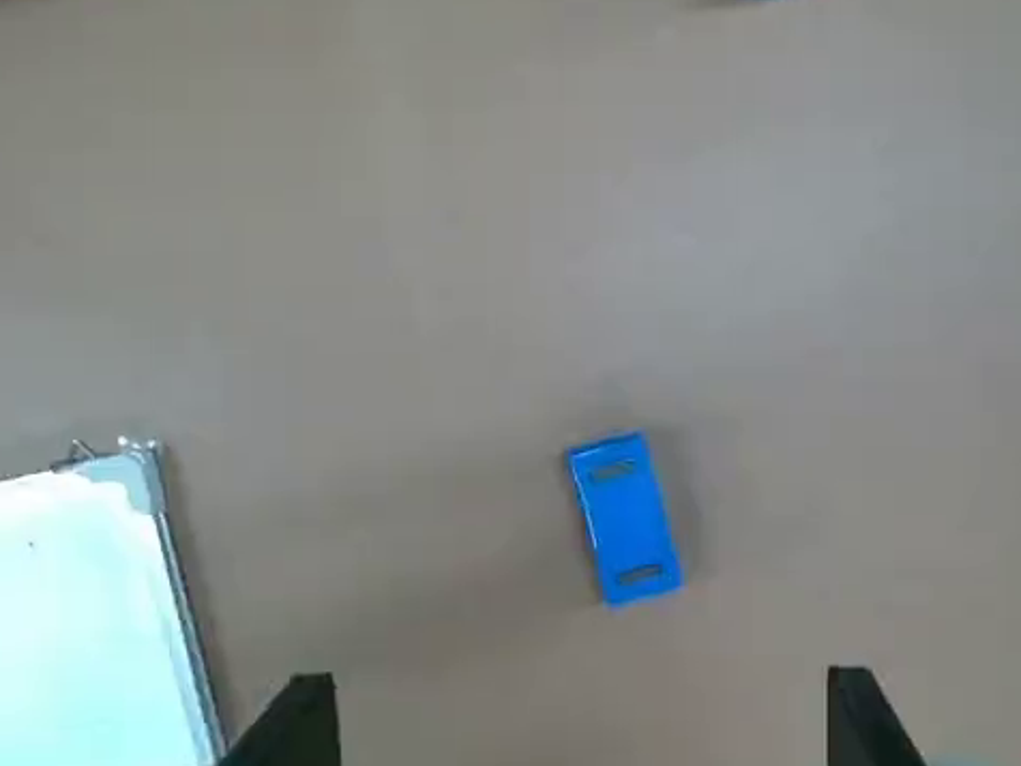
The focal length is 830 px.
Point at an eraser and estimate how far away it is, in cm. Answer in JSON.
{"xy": [627, 516], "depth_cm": 55.6}
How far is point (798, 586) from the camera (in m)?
0.586
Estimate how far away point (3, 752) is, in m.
0.587
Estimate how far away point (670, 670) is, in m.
0.591
